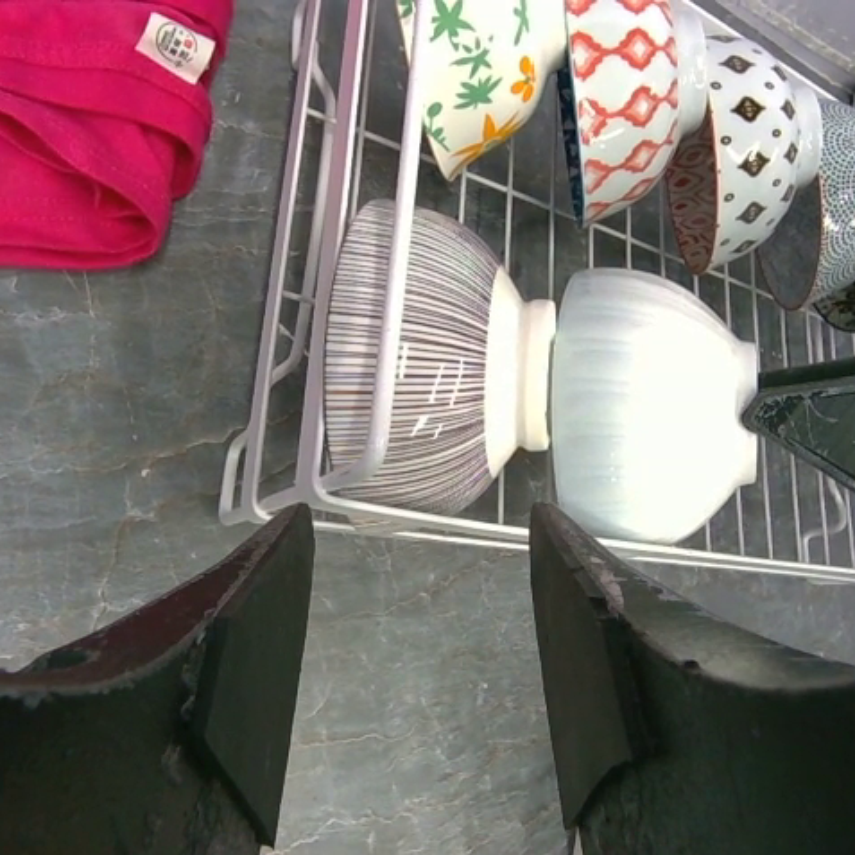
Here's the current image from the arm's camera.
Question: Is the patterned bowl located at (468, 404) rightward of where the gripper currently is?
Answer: Yep

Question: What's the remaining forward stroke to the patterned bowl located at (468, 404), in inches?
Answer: 2.0

